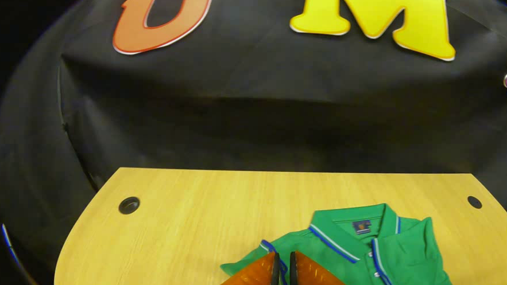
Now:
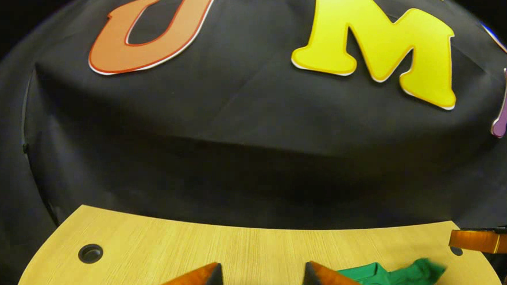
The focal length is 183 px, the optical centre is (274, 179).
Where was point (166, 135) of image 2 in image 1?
[190, 95]
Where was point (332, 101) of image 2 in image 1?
[330, 56]
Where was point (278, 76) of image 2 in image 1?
[281, 41]
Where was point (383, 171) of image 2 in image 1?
[387, 119]
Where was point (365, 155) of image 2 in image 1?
[367, 103]
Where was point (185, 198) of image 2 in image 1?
[210, 149]
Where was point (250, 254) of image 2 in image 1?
[269, 193]
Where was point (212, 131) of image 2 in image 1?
[230, 87]
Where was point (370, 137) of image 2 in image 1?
[369, 87]
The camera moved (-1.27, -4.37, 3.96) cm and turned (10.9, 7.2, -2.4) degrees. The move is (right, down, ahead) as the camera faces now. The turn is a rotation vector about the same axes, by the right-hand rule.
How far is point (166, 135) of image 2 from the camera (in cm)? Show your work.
In image 1: (190, 95)
Lens distortion: too large to triangulate
Estimated depth ≈ 21.6 cm
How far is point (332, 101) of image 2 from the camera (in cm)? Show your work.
In image 1: (330, 56)
Lens distortion: too large to triangulate
Estimated depth ≈ 20.7 cm
